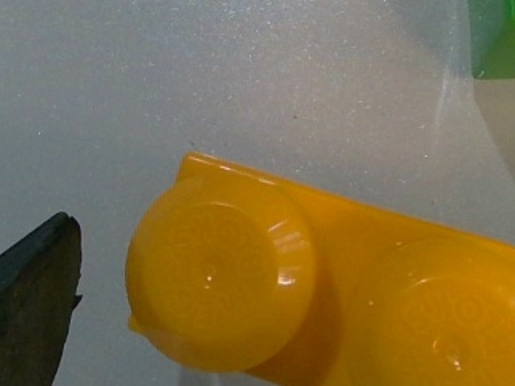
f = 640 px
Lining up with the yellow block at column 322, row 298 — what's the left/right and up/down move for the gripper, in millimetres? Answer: 3 mm left, then 2 mm down
